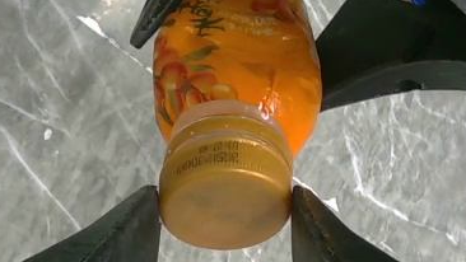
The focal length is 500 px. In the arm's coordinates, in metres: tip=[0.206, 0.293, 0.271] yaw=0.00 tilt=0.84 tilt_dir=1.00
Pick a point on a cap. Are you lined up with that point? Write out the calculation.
Cap: pixel (224, 183)
Spot straight below the gripper: (223, 199)
Offset right in the picture ≈ -0.005 m
Offset up in the picture ≈ 0.008 m
Picture right, in the arm's axes = (cos(yaw), sin(yaw)) = (cos(0.00), sin(0.00)) = (1.000, 0.000)
Picture up, in the arm's axes = (-sin(yaw), cos(yaw)) = (0.000, 1.000)
Move = offset right × picture right + offset up × picture up = -0.005 × (1.000, 0.000) + 0.008 × (0.000, 1.000) = (-0.005, 0.008) m
New position = tip + move = (0.206, 0.293) + (-0.005, 0.008) = (0.201, 0.301) m
Length of the move = √((-0.005)² + 0.008²) = 0.009 m
Lined up (within 0.02 m)? 0.009 < 0.02, so yes
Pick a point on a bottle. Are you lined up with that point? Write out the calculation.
Bottle: pixel (236, 62)
Spot straight below the gripper: (223, 199)
Offset right in the picture ≈ 0.013 m
Offset up in the picture ≈ 0.039 m
Picture right, in the arm's axes = (cos(yaw), sin(yaw)) = (cos(0.00), sin(0.00)) = (1.000, 0.000)
Picture up, in the arm's axes = (-sin(yaw), cos(yaw)) = (0.000, 1.000)
Move = offset right × picture right + offset up × picture up = 0.013 × (1.000, 0.000) + 0.039 × (0.000, 1.000) = (0.013, 0.039) m
New position = tip + move = (0.206, 0.293) + (0.013, 0.039) = (0.219, 0.332) m
Length of the move = √(0.013² + 0.039²) = 0.041 m
Lined up (within 0.02 m)? 0.041 ≥ 0.02, so no
